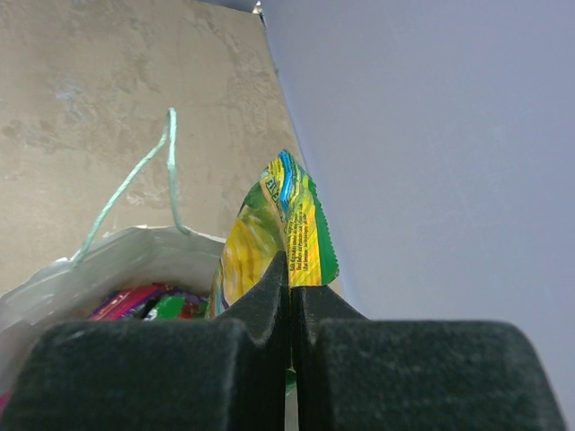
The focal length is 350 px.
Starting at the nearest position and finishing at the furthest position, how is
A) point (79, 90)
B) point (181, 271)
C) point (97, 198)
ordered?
point (181, 271) → point (97, 198) → point (79, 90)

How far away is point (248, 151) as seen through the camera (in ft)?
1.898

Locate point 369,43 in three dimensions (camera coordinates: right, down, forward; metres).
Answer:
(0.109, -0.254, 0.502)

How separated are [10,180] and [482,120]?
540 millimetres

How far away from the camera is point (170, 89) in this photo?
1.790 ft

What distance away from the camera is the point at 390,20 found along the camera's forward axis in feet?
1.539

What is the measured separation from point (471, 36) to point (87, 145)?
48.3 cm

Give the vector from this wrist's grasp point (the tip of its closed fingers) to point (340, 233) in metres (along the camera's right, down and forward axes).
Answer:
(0.079, 0.007, 0.447)

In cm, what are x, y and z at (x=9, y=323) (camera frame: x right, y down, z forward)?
(-16.7, 6.1, 20.5)

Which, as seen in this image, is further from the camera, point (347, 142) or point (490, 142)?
point (347, 142)

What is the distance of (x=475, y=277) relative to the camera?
0.411 metres

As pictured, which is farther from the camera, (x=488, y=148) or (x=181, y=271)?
(x=488, y=148)

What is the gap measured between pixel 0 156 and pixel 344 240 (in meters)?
0.476

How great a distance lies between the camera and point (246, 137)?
0.586 meters

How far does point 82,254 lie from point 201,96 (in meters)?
0.422

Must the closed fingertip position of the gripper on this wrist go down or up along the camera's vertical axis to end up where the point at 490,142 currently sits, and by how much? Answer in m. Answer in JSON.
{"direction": "up", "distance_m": 0.101}

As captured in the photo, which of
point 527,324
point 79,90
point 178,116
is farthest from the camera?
point 178,116

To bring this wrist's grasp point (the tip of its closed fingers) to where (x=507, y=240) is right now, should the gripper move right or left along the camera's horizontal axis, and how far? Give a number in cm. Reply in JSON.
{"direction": "right", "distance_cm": 23.1}

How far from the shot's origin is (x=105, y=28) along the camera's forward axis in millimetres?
527

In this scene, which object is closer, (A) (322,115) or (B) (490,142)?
(B) (490,142)

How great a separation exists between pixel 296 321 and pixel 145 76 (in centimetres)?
56.1

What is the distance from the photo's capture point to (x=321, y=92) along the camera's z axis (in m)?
0.598

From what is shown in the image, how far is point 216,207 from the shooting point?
517mm

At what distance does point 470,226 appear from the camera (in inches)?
16.13

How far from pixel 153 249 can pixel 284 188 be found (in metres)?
0.143

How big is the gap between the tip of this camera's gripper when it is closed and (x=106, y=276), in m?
0.165

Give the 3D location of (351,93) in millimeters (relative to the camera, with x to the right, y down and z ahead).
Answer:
(90, -195, 543)
